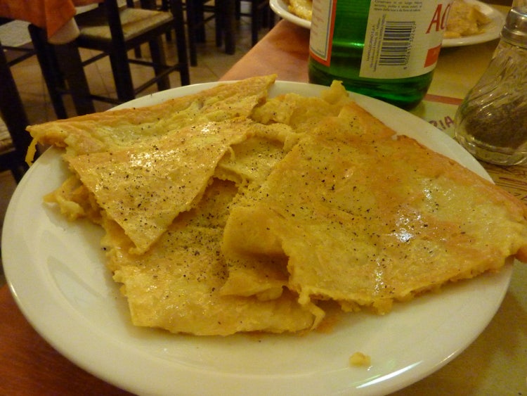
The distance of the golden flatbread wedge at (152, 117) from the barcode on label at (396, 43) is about 159mm.
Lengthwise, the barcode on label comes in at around 29mm.
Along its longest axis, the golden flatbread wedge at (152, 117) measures 150mm.
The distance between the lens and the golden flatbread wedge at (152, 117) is 367mm.
